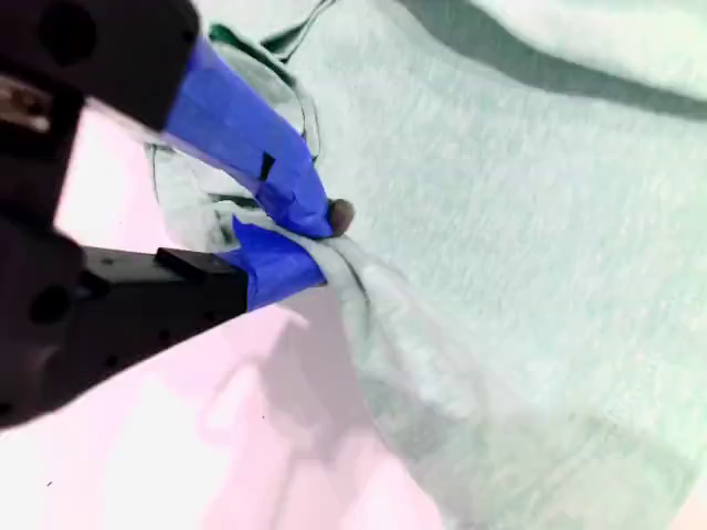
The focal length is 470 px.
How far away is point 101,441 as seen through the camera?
252mm

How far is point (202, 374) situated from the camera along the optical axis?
0.218 metres

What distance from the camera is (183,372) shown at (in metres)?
0.224

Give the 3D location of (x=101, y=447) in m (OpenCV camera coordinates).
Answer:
(-0.143, 0.109, 0.252)

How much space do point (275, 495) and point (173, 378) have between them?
0.257 feet

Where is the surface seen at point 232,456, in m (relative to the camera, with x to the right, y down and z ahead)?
(-0.062, 0.095, 0.207)

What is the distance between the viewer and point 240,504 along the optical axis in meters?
0.200

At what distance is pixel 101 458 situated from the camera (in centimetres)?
25.1

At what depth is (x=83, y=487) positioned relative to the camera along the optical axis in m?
0.256

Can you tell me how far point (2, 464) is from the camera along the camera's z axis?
0.973 ft

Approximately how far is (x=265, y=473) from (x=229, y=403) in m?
0.035

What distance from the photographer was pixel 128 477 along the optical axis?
0.784 ft

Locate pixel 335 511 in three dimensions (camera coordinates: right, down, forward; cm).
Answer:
(-1.6, 10.2, 17.5)

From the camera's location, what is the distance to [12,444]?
0.966 feet

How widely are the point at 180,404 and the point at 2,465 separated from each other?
0.547ft
